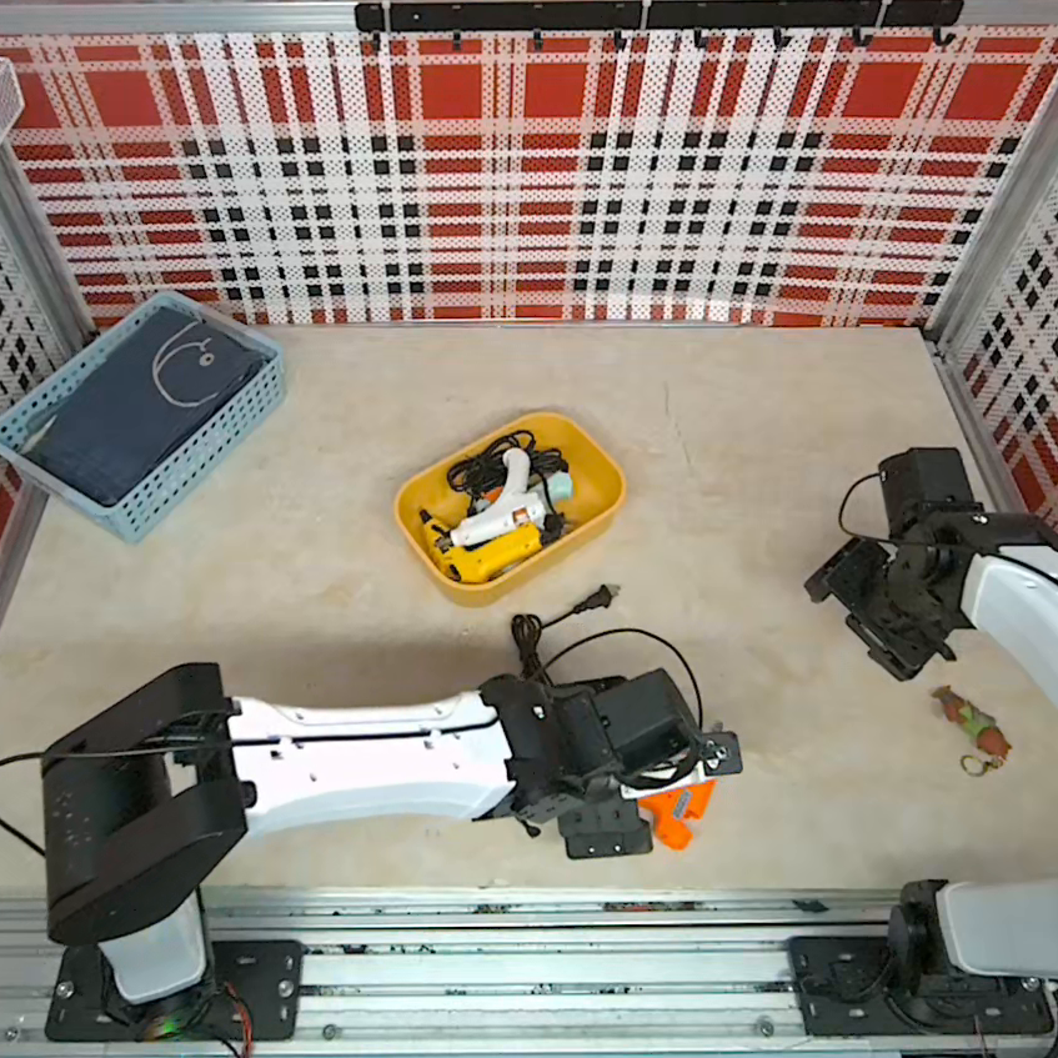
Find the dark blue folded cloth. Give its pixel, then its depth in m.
(175, 367), 1.093 m
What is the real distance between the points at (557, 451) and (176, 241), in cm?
56.3
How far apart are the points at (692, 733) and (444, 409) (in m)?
0.62
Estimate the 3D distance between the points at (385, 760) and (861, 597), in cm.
47.7
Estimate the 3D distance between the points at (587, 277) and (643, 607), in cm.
48.1
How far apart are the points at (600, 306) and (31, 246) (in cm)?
73.4
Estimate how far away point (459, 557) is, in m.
0.98
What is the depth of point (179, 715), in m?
0.46
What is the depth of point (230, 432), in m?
1.08
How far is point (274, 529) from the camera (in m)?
1.05
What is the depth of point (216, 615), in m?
0.98
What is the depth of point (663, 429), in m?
1.15
